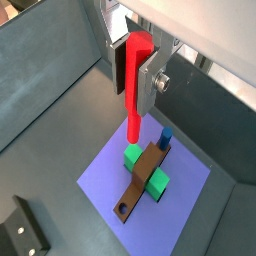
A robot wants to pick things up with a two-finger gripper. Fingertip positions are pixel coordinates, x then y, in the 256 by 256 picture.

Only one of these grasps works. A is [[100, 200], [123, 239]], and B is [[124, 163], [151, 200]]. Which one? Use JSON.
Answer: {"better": "B", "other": "misses"}

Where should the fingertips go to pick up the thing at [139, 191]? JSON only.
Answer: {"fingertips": [[127, 170], [147, 193]]}

